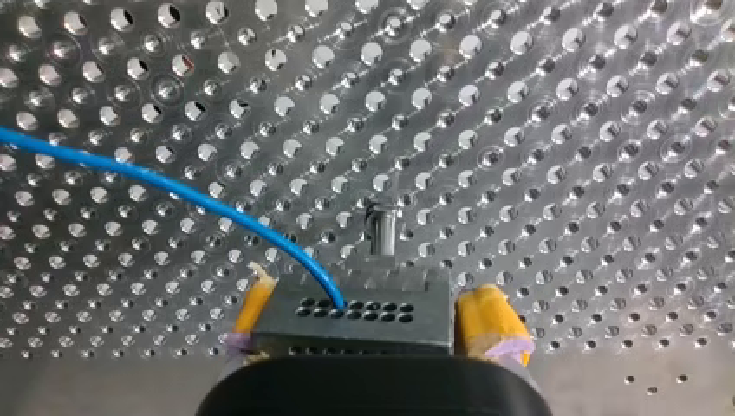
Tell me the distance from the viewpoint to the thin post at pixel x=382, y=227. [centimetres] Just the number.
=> 24.2
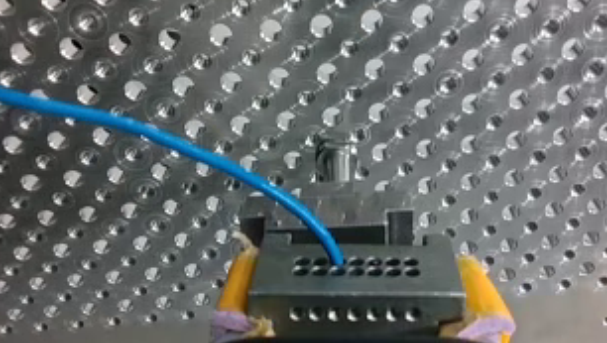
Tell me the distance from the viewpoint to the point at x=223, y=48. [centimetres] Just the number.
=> 24.3
